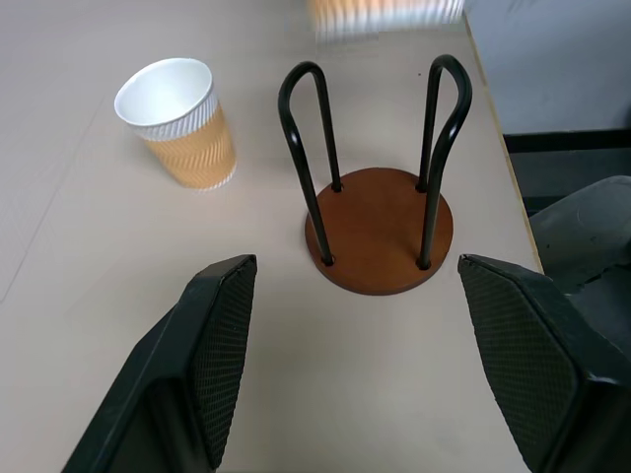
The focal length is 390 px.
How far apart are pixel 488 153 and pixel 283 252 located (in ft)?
0.599

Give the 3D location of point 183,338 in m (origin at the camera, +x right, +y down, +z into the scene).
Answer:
(-0.022, 0.017, 0.065)

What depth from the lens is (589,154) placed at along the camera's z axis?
3.200ft

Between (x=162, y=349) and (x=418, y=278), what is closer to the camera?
(x=162, y=349)

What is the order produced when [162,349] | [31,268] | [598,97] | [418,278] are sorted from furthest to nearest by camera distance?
[598,97], [31,268], [418,278], [162,349]

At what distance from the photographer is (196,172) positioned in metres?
0.313

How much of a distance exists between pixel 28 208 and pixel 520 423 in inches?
16.51

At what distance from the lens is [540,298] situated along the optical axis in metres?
0.071

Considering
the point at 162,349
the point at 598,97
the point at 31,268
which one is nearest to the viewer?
the point at 162,349

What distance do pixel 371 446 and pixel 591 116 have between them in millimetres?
1021

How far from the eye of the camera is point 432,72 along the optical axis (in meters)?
0.207

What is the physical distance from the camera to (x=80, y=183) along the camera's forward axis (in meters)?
0.361

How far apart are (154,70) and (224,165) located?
0.090 meters

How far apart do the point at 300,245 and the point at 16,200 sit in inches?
11.17

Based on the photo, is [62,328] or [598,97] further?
[598,97]

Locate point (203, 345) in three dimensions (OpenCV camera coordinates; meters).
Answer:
(-0.019, 0.018, 0.066)

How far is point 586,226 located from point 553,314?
0.442 m

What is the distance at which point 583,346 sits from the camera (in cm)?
6.1

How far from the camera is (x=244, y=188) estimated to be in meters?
0.328

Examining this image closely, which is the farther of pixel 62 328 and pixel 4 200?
pixel 4 200

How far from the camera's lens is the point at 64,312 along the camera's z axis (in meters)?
0.291

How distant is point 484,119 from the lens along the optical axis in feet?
1.079

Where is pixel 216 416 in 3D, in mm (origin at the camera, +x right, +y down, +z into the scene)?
(-18, 33, 71)
